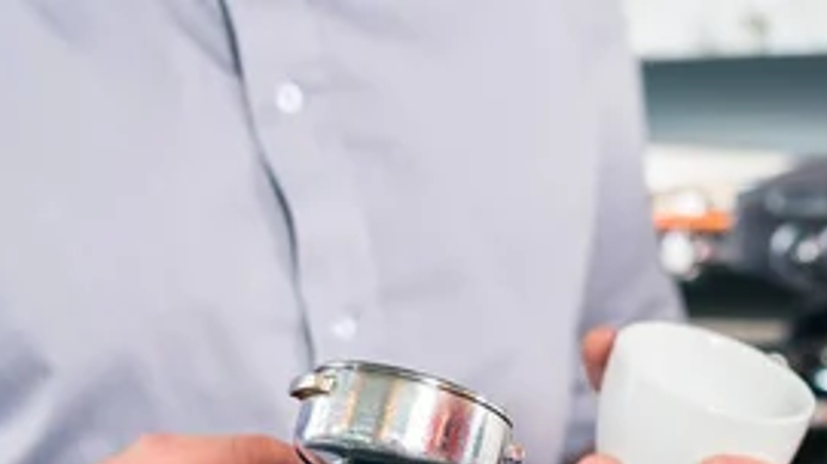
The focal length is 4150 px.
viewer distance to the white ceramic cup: 1.42 m
